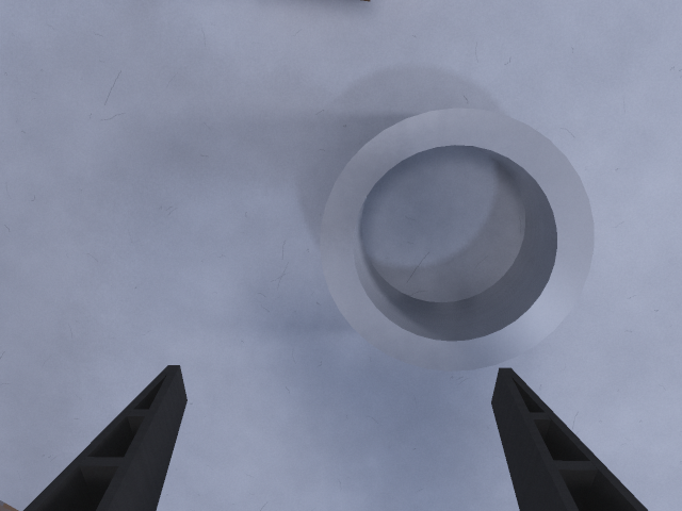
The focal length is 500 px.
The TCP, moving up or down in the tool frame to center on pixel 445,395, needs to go 4 inches down.
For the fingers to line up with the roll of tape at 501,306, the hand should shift 3 inches right.
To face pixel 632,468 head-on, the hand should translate 6 inches right and 5 inches down.
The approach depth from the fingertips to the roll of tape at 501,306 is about 3 inches.
